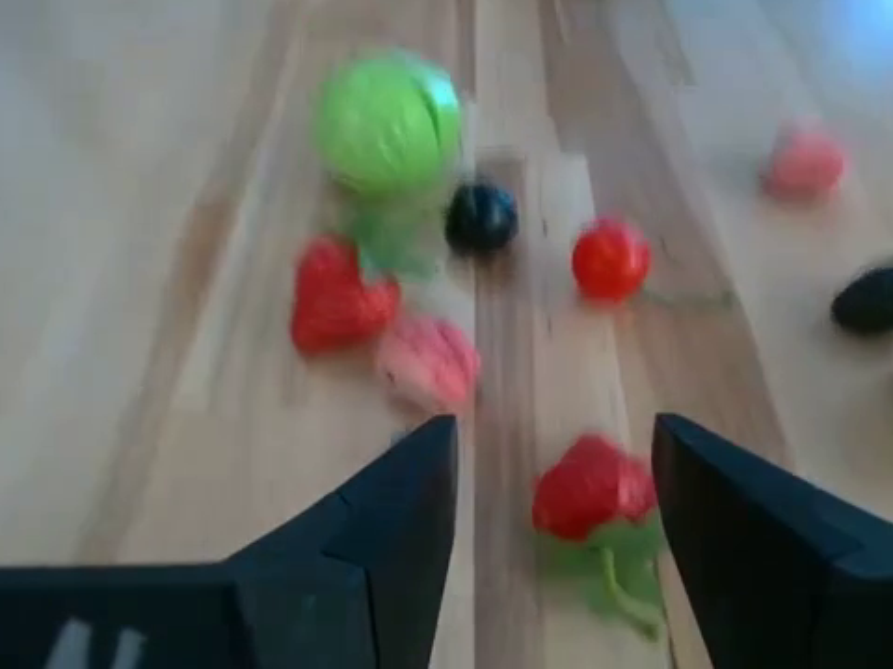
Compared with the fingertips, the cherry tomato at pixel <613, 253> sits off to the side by 0.9in to the right.
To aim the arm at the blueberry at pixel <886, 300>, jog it 4.1in to the right and 0.1in up.
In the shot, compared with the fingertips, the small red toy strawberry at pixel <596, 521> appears lower.
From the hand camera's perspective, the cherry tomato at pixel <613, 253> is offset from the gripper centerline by 0.6in up.
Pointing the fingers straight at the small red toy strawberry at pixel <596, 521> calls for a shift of 0.3in to the right and 1.1in down.
